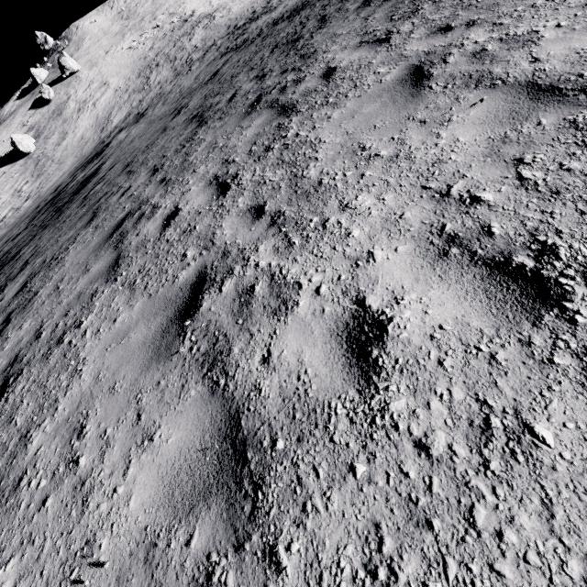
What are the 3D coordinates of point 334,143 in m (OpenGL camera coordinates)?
(0.54, 1.97, -3.85)

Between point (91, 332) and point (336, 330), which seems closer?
point (336, 330)

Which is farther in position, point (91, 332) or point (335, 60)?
point (335, 60)

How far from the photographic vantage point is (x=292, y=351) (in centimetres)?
221

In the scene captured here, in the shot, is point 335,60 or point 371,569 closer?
point 371,569

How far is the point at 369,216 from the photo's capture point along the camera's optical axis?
2.75 meters

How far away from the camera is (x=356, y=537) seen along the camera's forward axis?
1427mm

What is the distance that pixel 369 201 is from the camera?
2.88 metres

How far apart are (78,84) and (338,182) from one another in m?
56.0

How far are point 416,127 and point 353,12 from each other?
696 cm

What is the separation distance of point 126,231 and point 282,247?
13.2ft

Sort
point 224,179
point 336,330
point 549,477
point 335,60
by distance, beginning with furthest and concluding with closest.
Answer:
point 335,60
point 224,179
point 336,330
point 549,477

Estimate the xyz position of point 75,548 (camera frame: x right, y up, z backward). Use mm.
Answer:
(-1490, -1747, -2008)

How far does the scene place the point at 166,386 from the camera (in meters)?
2.54

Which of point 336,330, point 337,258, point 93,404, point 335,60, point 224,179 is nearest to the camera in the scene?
point 336,330

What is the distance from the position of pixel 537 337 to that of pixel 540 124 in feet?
6.92

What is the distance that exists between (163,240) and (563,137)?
4.66m

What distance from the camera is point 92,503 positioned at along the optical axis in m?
2.17

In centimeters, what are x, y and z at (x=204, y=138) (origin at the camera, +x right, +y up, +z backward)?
(-213, 373, -707)

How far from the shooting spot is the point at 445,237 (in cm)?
227

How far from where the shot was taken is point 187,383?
2461 millimetres

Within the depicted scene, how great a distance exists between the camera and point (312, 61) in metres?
6.64

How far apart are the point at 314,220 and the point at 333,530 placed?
8.22 feet
